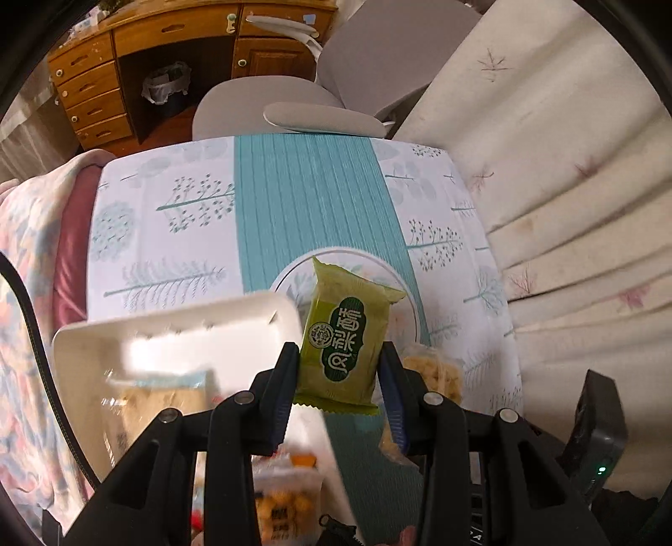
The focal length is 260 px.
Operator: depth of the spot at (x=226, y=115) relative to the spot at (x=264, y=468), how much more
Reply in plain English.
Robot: The camera's distance to the spot at (x=226, y=115) is greater than its distance to the spot at (x=264, y=468) by 0.355 m.
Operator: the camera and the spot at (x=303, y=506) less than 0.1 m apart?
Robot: No.
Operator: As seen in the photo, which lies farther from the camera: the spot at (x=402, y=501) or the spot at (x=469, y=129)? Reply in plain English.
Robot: Between the spot at (x=469, y=129) and the spot at (x=402, y=501), the one that lies farther from the camera is the spot at (x=469, y=129).
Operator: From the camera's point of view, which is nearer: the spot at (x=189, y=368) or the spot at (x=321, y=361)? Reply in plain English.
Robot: From the camera's viewpoint, the closer of the spot at (x=189, y=368) and the spot at (x=321, y=361) is the spot at (x=321, y=361).
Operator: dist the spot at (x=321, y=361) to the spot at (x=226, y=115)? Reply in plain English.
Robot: The segment joining the spot at (x=321, y=361) and the spot at (x=226, y=115) has a length of 0.728 m.
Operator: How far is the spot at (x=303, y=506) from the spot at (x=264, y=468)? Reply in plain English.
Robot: In the real scene, the spot at (x=303, y=506) and the spot at (x=264, y=468) are separated by 0.055 m, point to point.
